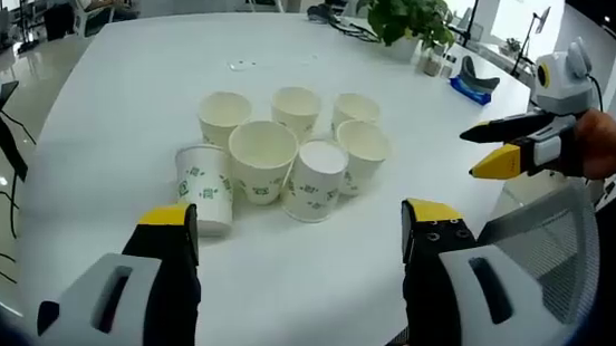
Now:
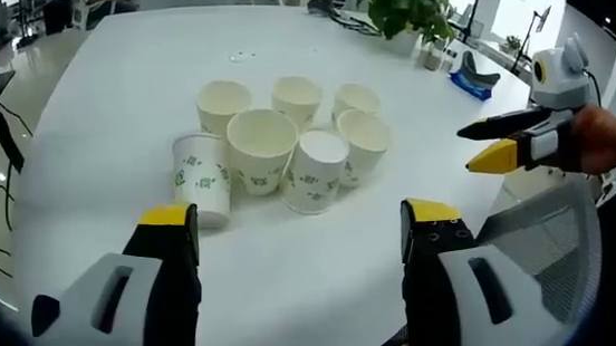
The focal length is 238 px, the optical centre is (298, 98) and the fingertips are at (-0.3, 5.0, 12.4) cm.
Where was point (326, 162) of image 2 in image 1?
[325, 172]
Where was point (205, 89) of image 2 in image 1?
[207, 100]
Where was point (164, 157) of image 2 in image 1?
[167, 168]
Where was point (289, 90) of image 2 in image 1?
[289, 102]
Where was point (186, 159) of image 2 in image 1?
[189, 169]
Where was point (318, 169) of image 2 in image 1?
[318, 179]
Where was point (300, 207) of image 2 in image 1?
[301, 215]
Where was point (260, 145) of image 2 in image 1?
[261, 156]
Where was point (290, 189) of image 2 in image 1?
[291, 198]
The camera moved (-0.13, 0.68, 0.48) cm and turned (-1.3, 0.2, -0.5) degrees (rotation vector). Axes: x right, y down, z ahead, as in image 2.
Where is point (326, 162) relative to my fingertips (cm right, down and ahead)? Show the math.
Same point in image 1: (325, 172)
Lens distortion: small
Without the rotation = (325, 172) rotated by (1.3, -0.2, 0.5) degrees = (323, 166)
Disparity in y = 166 - 162 = 4 px, too small to triangulate
Estimated depth ≈ 22.1 cm
Right of the camera ≈ 2.7 cm
Down from the camera ≈ 6.1 cm
From the fingertips = (right, down, depth) - fingertips = (2.7, 6.1, 22.1) - (-0.3, 5.0, 12.4) = (3.0, 1.1, 9.7) cm
Would closing now pinch that exact spot? no
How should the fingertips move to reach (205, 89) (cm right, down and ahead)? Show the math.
Same point in image 1: (207, 100)
Lens distortion: small
Without the rotation = (207, 100) rotated by (1.3, -0.2, 0.5) degrees = (206, 94)
Disparity in y = 94 - 89 = 5 px, too small to triangulate
Estimated depth ≈ 28.9 cm
Right of the camera ≈ -11.8 cm
Down from the camera ≈ -1.1 cm
From the fingertips = (right, down, depth) - fingertips = (-11.8, -1.1, 28.9) - (-0.3, 5.0, 12.4) = (-11.5, -6.1, 16.5) cm
Would closing now pinch that exact spot? no
